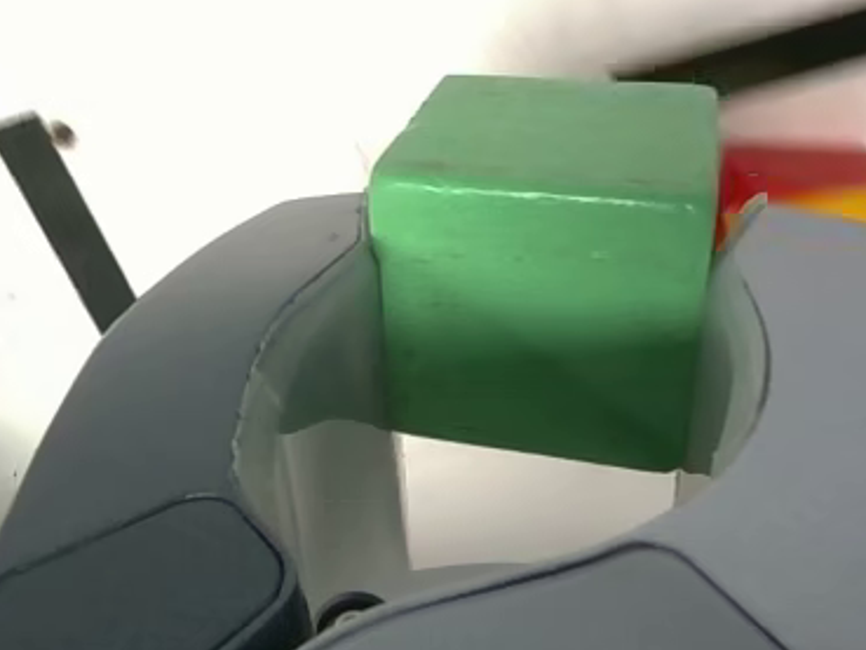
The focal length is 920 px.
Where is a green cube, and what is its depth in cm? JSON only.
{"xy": [540, 207], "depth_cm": 9.9}
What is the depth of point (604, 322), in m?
0.103
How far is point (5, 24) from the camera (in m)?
0.275
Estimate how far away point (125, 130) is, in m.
0.288
